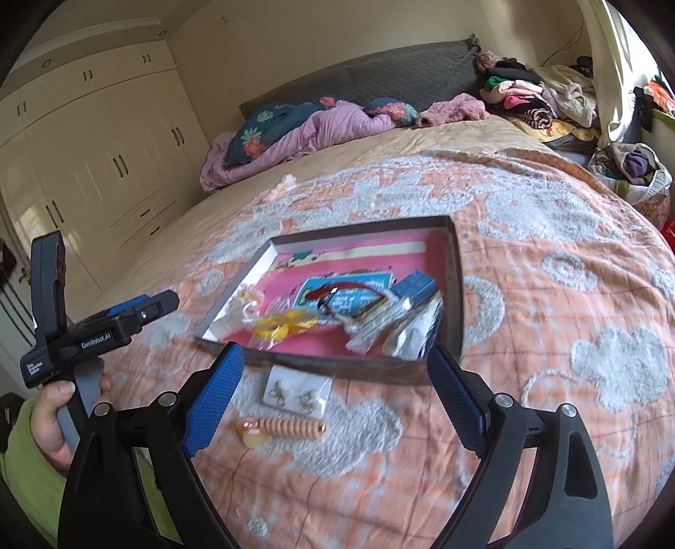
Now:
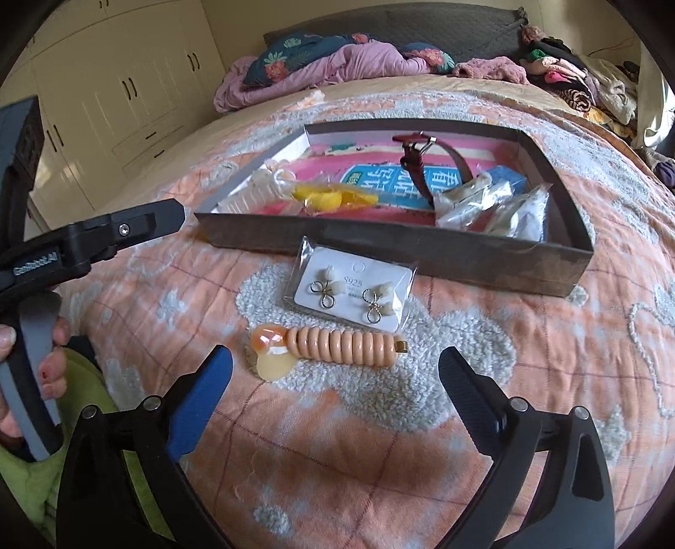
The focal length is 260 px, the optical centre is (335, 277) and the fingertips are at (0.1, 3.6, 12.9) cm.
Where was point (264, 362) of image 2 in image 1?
[247, 438]
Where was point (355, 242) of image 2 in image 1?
[296, 363]
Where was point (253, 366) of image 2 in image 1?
[242, 439]
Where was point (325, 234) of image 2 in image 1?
[277, 358]
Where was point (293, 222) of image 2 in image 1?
[256, 352]
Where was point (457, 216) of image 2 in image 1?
[360, 340]
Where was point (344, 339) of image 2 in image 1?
[289, 425]
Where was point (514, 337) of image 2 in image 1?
[403, 418]
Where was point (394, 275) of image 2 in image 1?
[320, 383]
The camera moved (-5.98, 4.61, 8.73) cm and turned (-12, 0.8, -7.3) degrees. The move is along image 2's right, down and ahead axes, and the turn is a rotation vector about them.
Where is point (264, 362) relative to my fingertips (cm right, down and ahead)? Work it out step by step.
Same point in image 1: (247, 438)
Lens distortion: too large to triangulate
Estimated depth ≈ 12.9 cm
Right of the camera ≈ -3.8 cm
Down from the camera ≈ 4.5 cm
Offset = (right, down, depth) − fingertips = (-3.8, 4.5, 12.9) − (0.1, 3.6, 12.9) = (-3.9, 0.9, 0.0) cm
Between the fingers? maybe
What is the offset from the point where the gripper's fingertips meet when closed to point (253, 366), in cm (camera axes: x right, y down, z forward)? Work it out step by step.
Same point in image 1: (242, 439)
Lens distortion: too large to triangulate
Estimated depth ≈ 13.0 cm
Right of the camera ≈ -4.4 cm
Down from the camera ≈ 4.8 cm
Offset = (right, down, depth) − fingertips = (-4.4, 4.8, 13.0) − (0.1, 3.6, 12.9) = (-4.5, 1.2, 0.1) cm
Between the fingers? maybe
